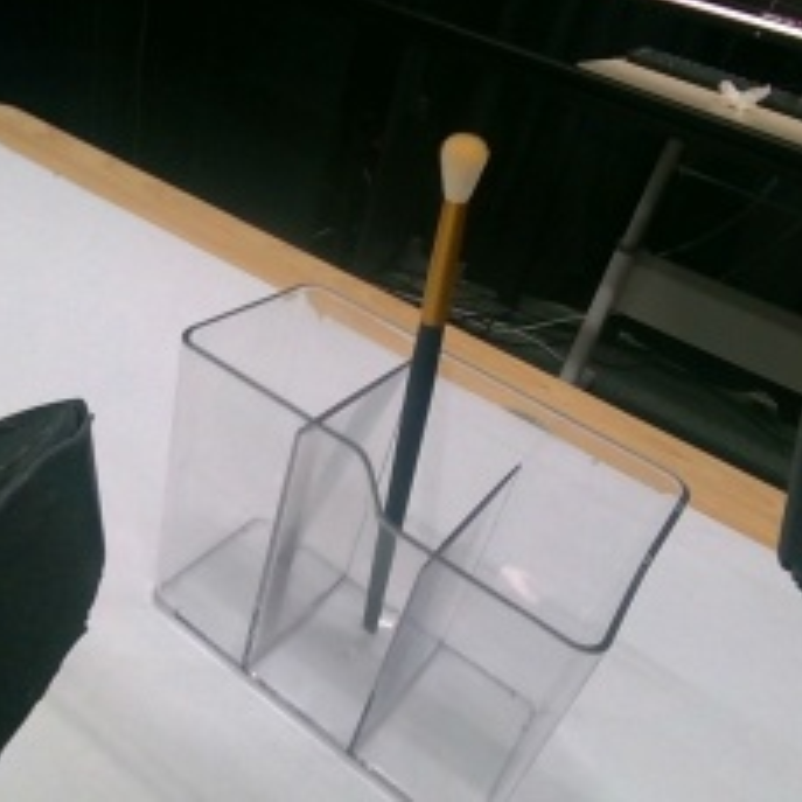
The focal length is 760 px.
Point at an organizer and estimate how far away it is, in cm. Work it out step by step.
Pixel: (436, 691)
Edge pixels: (172, 439), (593, 663)
Span in pixels = sqrt((593 - 172)**2 + (663 - 439)**2) = 477 px
True span ~ 12.6 cm
Distance = focal length * true span / span in pixels = 760 * 12.6 / 477 = 20.1 cm
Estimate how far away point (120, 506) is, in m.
0.285
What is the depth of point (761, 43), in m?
1.468
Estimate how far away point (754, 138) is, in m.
0.960
